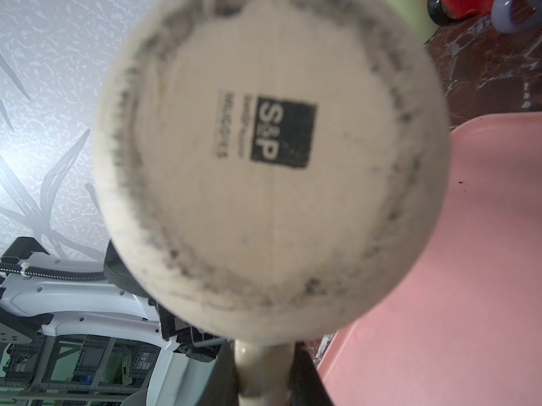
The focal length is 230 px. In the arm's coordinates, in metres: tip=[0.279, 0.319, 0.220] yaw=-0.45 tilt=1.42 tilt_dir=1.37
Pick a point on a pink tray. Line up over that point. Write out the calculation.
Pink tray: at (480, 333)
Spot straight below the gripper: (491, 389)
Error right in the image ≈ 0.014 m (measured in the arm's xy plane; from this camera angle, the point appears left of the landing spot)
Error up in the image ≈ 0.032 m
Image right, in the arm's axes = (cos(yaw), sin(yaw)) = (cos(-0.45), sin(-0.45)) = (0.900, -0.435)
Image up, in the arm's axes = (-sin(yaw), cos(yaw)) = (0.435, 0.900)
Move = error right * image right + error up * image up = 0.014 * (0.900, -0.435) + 0.032 * (0.435, 0.900) = (0.027, 0.023) m
New position = tip + move = (0.279, 0.319) + (0.027, 0.023) = (0.306, 0.342) m
Distance to move = sqrt(0.027^2 + 0.023^2) = 0.035 m
Lined up before moving (within 0.02 m)? 0.035 >= 0.02, so no
